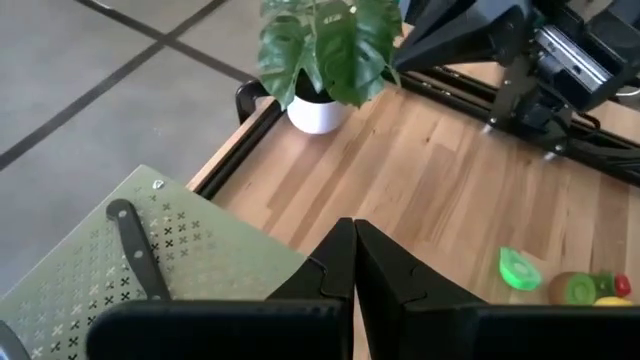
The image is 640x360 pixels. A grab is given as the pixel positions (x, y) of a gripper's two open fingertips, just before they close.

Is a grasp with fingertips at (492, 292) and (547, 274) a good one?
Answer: No

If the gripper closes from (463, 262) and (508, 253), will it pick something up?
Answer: No

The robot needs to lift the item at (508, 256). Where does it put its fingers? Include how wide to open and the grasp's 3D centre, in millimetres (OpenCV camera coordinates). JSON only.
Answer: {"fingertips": [[485, 278], [540, 268]], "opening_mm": 80, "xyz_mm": [249, 118, 417]}

